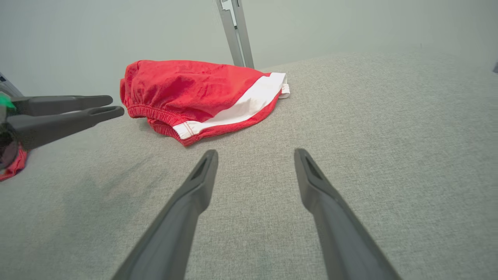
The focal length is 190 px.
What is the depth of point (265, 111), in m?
0.290
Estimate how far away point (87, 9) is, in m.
0.625
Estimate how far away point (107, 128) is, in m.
0.381
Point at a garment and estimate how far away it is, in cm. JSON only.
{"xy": [199, 99], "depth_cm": 26.9}
